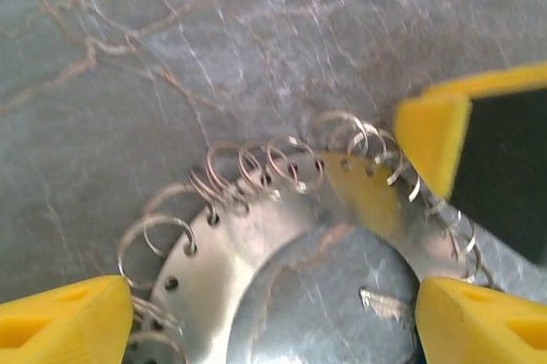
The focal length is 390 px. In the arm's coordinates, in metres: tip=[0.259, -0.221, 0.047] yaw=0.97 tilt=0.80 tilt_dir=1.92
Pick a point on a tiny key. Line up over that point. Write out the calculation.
Tiny key: at (390, 303)
Going straight down, the gripper lands at: (216, 276)
Offset right in the picture ~ 0.077 m
Offset up in the picture ~ -0.018 m
Picture right, in the arm's axes = (cos(yaw), sin(yaw)) = (cos(0.97), sin(0.97)) = (0.565, 0.825)
Picture up, in the arm's axes = (-sin(yaw), cos(yaw)) = (-0.825, 0.565)
Move = offset right * picture right + offset up * picture up = 0.077 * (0.565, 0.825) + (-0.018) * (-0.825, 0.565) = (0.058, 0.053) m
New position = tip + move = (0.259, -0.221) + (0.058, 0.053) = (0.317, -0.168) m
Distance to move = sqrt(0.058**2 + 0.053**2) = 0.079 m
Lined up to begin with (within 0.02 m)? 0.079 >= 0.02, so no
